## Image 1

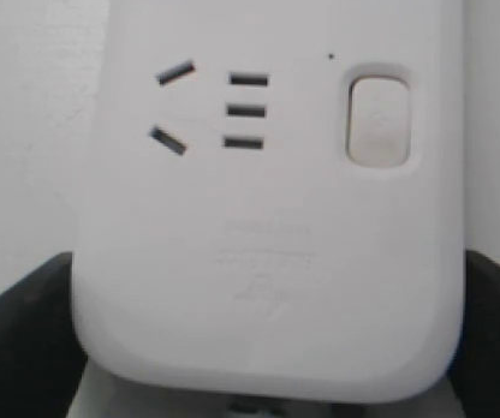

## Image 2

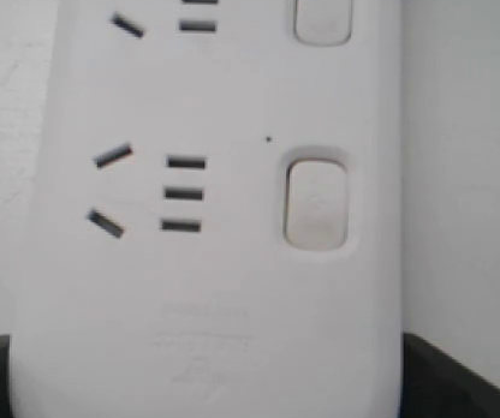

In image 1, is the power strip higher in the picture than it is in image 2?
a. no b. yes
b. yes
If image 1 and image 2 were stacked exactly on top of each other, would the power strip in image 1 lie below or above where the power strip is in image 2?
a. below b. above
b. above
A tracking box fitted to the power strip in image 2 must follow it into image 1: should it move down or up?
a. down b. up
b. up
